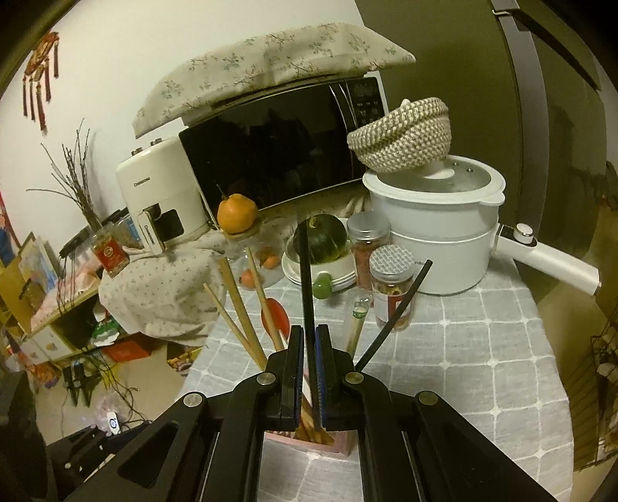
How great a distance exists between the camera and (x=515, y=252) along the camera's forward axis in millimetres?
249

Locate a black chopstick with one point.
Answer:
(305, 278)

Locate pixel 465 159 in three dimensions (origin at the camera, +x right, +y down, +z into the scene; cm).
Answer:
(28.1, -20.4, 33.0)

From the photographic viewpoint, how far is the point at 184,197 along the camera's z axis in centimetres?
52.4

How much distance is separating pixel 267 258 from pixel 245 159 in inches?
8.66

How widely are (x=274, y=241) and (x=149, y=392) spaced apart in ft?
2.584

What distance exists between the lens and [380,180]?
0.333 m

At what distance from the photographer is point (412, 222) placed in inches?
11.16

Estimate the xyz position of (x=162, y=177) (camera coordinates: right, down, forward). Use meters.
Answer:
(-0.364, -0.230, 0.467)

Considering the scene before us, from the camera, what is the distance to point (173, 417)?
0.053 meters

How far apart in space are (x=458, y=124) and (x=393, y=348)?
53.7cm

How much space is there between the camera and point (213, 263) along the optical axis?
55.3cm

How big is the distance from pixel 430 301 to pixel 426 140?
0.795ft

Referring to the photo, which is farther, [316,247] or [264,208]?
[264,208]

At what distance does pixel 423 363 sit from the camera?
275 mm

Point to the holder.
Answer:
(278,435)

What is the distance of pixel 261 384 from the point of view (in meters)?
0.075

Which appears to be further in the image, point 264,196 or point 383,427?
point 264,196

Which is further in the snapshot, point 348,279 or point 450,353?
point 348,279
